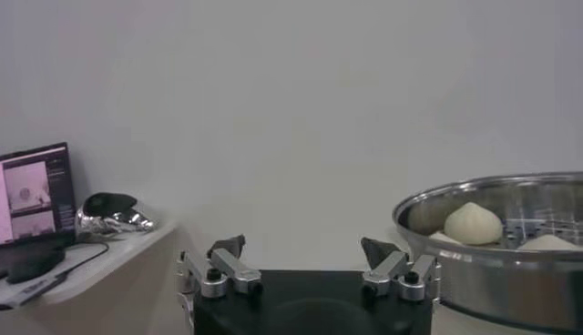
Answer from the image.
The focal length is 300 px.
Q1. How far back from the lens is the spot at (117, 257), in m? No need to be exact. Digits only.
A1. 0.52

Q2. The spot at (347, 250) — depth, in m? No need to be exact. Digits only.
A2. 0.73

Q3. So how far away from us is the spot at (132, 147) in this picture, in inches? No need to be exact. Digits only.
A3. 30

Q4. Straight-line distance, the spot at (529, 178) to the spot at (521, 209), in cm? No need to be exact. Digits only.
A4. 5

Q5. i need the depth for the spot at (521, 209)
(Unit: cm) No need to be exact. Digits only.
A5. 45

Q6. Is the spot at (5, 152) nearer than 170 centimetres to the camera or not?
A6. Yes.

